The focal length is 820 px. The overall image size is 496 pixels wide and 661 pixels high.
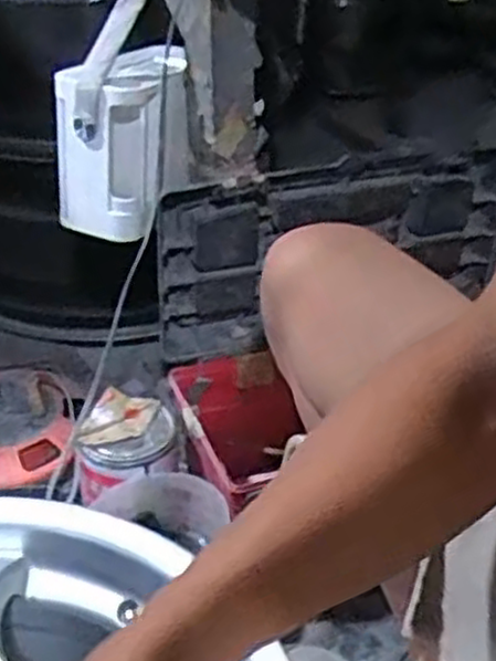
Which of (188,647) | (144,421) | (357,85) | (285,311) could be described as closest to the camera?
(188,647)

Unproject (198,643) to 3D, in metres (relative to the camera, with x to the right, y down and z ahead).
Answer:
(-0.022, 0.138, 0.364)

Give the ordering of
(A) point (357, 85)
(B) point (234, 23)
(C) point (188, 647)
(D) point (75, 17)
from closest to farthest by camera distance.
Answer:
(C) point (188, 647), (B) point (234, 23), (D) point (75, 17), (A) point (357, 85)

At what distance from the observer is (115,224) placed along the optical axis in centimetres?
81.1

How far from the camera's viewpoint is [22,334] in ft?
3.82

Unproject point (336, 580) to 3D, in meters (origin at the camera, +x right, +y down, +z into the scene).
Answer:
(0.041, 0.116, 0.387)

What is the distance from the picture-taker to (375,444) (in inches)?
14.96

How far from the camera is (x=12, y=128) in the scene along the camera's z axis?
3.340 feet

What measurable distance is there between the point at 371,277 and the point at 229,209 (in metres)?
0.28

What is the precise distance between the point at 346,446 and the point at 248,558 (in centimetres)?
6.9

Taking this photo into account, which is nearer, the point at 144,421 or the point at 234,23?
the point at 234,23

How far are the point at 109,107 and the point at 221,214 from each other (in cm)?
15.2

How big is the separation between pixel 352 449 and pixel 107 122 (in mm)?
483

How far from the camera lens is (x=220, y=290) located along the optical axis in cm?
87.9

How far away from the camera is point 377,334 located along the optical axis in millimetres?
577

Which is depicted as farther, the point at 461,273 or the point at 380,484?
the point at 461,273

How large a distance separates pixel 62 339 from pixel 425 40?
3.663 feet

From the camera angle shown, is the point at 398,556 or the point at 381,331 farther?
the point at 381,331

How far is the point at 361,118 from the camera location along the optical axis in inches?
71.95

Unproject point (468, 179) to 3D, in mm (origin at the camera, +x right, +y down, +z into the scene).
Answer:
(246, -169, 925)

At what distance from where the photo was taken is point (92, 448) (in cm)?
80.2

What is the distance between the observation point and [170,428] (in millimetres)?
832

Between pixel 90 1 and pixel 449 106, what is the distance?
1191mm
